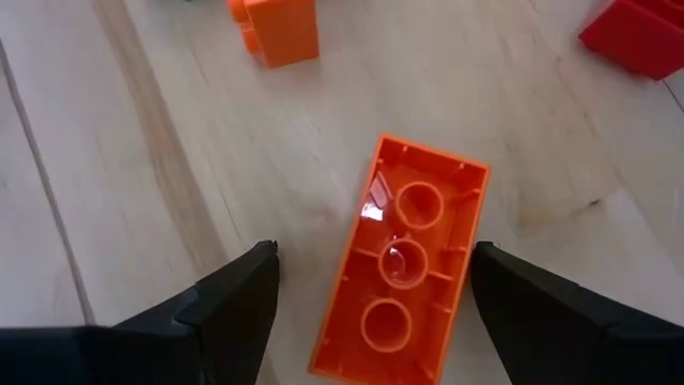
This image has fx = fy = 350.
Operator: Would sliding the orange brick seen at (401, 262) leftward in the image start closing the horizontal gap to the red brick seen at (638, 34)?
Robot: No.
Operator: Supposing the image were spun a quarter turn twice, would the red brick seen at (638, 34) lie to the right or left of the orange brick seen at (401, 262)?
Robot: Left.
